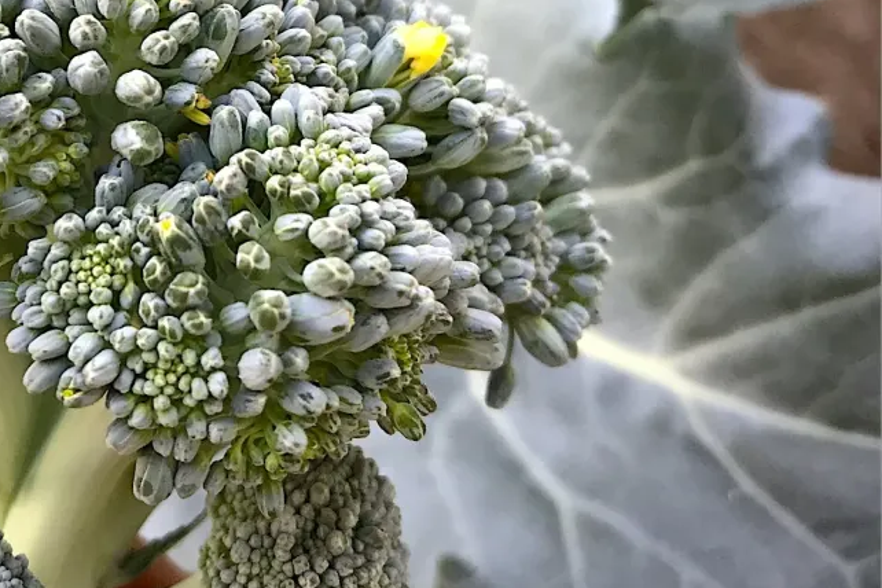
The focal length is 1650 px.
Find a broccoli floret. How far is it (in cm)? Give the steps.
Position in the image: (241, 301)
Opposite edges: (29, 375), (440, 236)
Apparent size = sqrt((440 - 29)**2 + (375 - 236)**2) = 434 px
True size ~ 5.3 cm
Distance from the camera = focal length * true size / apparent size = 1650 * 5.3 / 434 = 20.1 cm
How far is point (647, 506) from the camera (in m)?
0.293
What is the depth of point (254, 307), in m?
0.197
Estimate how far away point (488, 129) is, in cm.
22.1
